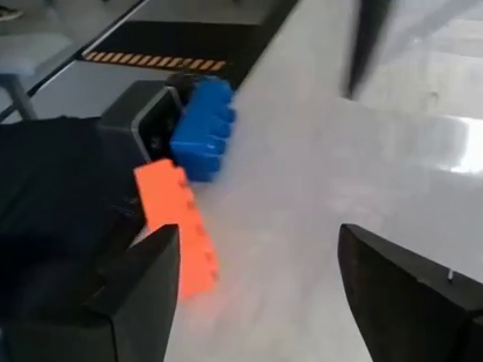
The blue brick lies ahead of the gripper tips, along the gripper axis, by 12.0 cm.
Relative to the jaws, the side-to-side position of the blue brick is 1.9 cm left.
